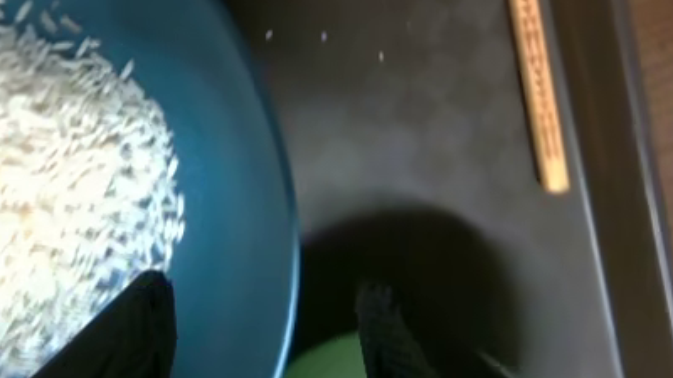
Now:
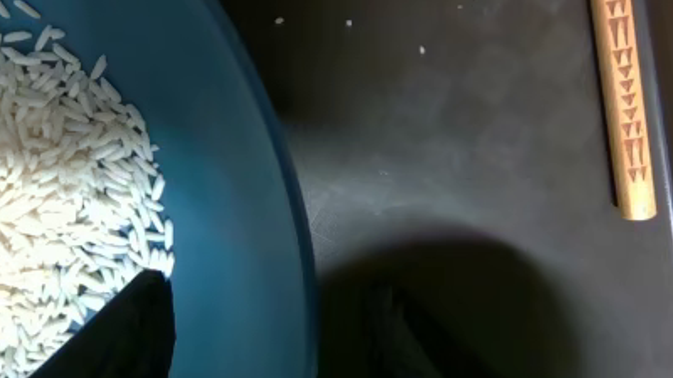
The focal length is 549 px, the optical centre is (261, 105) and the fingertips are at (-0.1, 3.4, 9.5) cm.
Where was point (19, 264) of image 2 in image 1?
[59, 229]
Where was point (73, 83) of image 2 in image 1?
[106, 82]
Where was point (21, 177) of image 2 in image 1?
[63, 156]
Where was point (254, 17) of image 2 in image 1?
[250, 30]
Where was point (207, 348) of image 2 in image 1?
[209, 301]
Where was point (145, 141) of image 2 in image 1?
[163, 128]
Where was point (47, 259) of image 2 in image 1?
[82, 226]
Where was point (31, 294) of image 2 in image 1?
[67, 255]
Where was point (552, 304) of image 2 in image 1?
[495, 266]
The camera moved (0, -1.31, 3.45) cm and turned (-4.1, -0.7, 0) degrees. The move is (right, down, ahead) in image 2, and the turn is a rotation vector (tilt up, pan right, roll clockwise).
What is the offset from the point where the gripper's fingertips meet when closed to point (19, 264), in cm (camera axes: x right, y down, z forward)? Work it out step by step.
In image 1: (59, 229)
Lens distortion: small
Corrected for the turn = (59, 229) rotated by (4.1, 0.7, 0) degrees = (69, 188)
Parallax in y = 188 - 264 = -76 px
Pixels from centre = 188 - 105 = 83 px
Depth = (focal length * move down - pixels from centre * move ahead) / parallax = (549 * (-1.31) - 83 * 3.45) / (-76) = (-719.19 - 286.35) / (-76) = -1005.54 / (-76) = 13.2 cm
Right of the camera = (x - centre x) * depth / focal length = (19 - 261) * 13.2 / 549 = -5.8 cm
Down from the camera = (y - centre y) * depth / focal length = (264 - 105) * 13.2 / 549 = 3.8 cm
Offset = (right, down, depth) - fingertips = (-5.8, 3.8, 13.2) - (-0.1, 3.4, 9.5) = (-5.7, 0.4, 3.7) cm
Between the fingers? no
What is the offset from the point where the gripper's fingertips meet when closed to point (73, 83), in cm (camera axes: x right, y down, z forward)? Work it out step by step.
In image 1: (106, 82)
Lens distortion: small
Corrected for the turn = (106, 82) rotated by (4.1, 0.7, 0) degrees = (112, 43)
Parallax in y = 43 - 83 = -40 px
Pixels from centre = 43 - 105 = -62 px
Depth = (focal length * move down - pixels from centre * move ahead) / parallax = (549 * (-1.31) - (-62) * 3.45) / (-40) = (-719.19 - (-213.9)) / (-40) = -505.29 / (-40) = 12.6 cm
Right of the camera = (x - centre x) * depth / focal length = (73 - 261) * 12.6 / 549 = -4.3 cm
Down from the camera = (y - centre y) * depth / focal length = (83 - 105) * 12.6 / 549 = -0.5 cm
Offset = (right, down, depth) - fingertips = (-4.3, -0.5, 12.6) - (-0.1, 3.4, 9.5) = (-4.2, -3.9, 3.1) cm
Between the fingers? no
